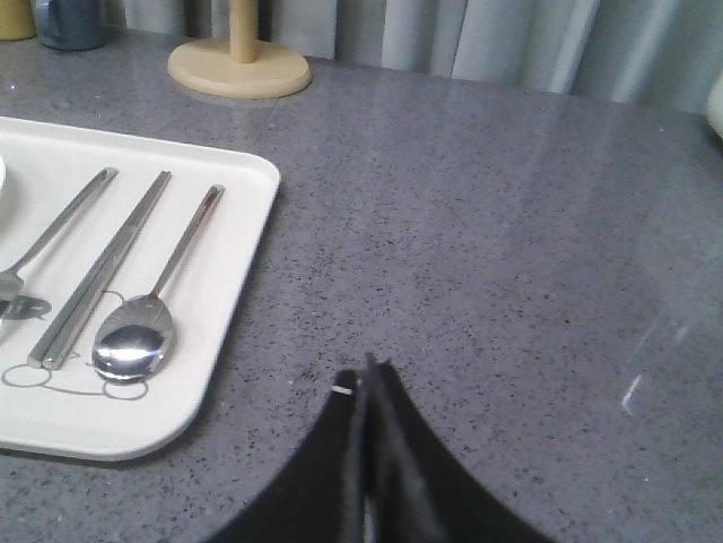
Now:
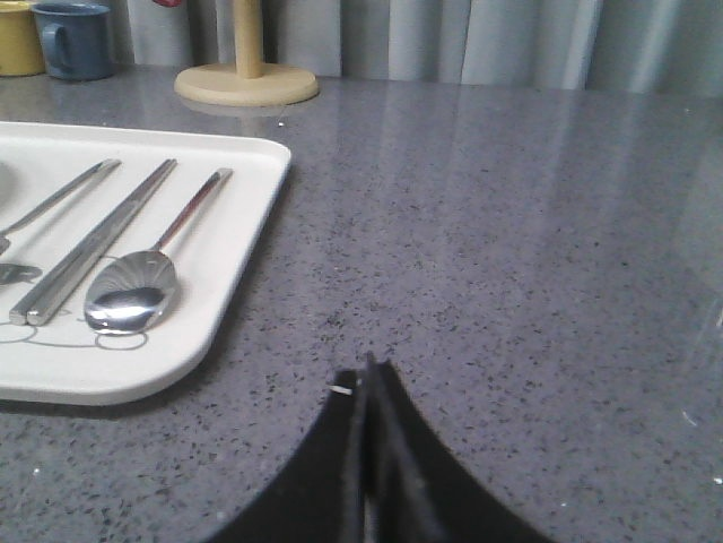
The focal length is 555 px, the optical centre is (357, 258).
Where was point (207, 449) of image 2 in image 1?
[198, 503]
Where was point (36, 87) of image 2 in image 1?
[28, 57]
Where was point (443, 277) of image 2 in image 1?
[407, 328]
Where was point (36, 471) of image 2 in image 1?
[60, 517]
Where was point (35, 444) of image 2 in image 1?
[58, 491]
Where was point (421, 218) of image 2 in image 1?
[395, 257]
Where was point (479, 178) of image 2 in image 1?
[453, 208]
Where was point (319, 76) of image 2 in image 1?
[312, 59]
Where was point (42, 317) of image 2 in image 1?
[56, 362]
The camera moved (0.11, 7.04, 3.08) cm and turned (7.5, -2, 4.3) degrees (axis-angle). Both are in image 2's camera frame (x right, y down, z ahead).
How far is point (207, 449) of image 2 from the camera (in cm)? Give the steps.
Match in image 1: (198, 503)
Lens distortion: small
Corrected for the turn = (198, 503) rotated by (-7.5, 2, -4.3) degrees = (231, 604)
Shift in y = 604 - 449 = 155 px
Pixels from centre = 604 - 258 = 346 px
Depth = (focal length × move down - pixels from centre × move ahead) / shift = (555 × 7.04 - 346 × 3.08) / 155 = (3907.2 - 1065.68) / 155 = 2841.52 / 155 = 18.3 cm
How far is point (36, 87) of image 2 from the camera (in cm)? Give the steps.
Match in image 1: (28, 57)
Lens distortion: small
Corrected for the turn = (28, 57) rotated by (-7.5, 2, -4.3) degrees = (54, 162)
Shift in y = 162 - 87 = 75 px
Pixels from centre = 162 - 258 = -96 px
Depth = (focal length × move down - pixels from centre × move ahead) / shift = (555 × 7.04 - (-96) × 3.08) / 75 = (3907.2 - (-295.68)) / 75 = 4202.88 / 75 = 56.0 cm
